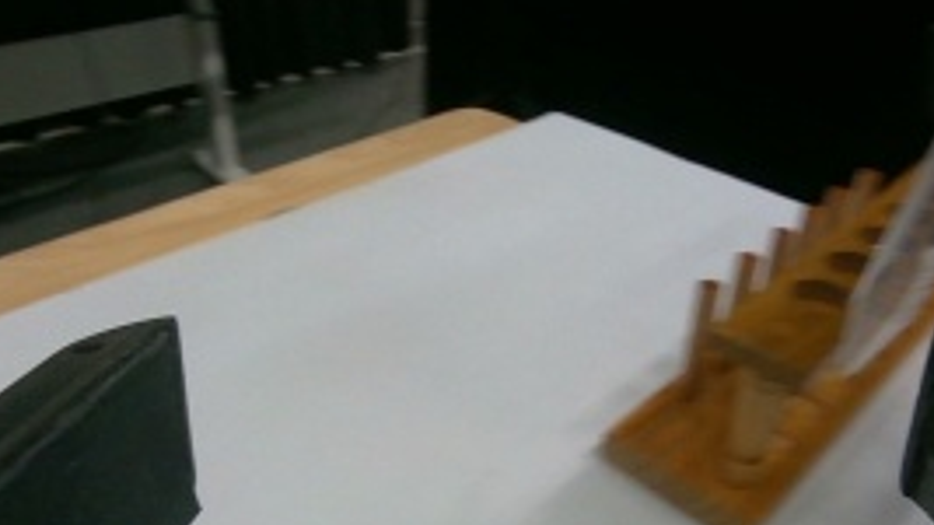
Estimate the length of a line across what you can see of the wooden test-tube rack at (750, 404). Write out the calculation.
True size ≈ 14.4 cm
Edge pixels: (657, 491), (887, 223)
Size in pixels = √((887 - 657)² + (491 - 223)²) = 353 px
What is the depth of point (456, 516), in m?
0.29
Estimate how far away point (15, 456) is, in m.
0.06
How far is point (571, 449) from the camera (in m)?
0.32
